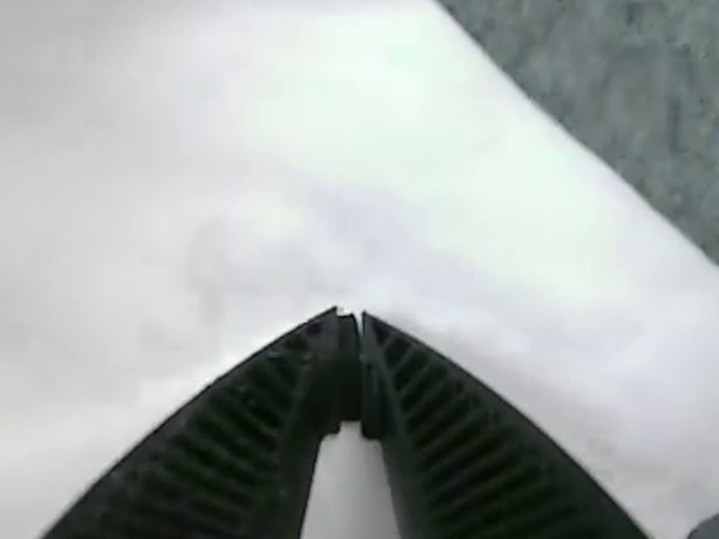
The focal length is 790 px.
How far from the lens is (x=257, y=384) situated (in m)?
0.116

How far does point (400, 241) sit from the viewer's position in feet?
0.517

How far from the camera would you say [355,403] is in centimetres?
12.9

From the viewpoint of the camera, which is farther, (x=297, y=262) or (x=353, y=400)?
(x=297, y=262)

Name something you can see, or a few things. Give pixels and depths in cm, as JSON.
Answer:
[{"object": "white shirt", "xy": [212, 82], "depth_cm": 15.5}]

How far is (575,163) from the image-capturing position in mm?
158

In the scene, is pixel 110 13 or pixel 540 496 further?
pixel 110 13

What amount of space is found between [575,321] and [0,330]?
0.112 metres

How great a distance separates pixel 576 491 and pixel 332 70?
0.095 m

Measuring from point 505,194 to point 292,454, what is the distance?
0.249ft

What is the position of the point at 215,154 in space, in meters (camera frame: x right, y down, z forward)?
(-0.028, -0.023, 0.156)

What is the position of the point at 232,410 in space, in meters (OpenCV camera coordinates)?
(-0.017, 0.019, 0.109)

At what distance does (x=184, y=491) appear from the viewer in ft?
0.312

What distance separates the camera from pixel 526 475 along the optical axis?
9.6cm

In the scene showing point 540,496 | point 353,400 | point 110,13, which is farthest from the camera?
point 110,13

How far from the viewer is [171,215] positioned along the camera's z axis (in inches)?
6.19

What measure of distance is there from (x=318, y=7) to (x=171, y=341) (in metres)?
0.072

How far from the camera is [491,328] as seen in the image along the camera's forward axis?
156 mm
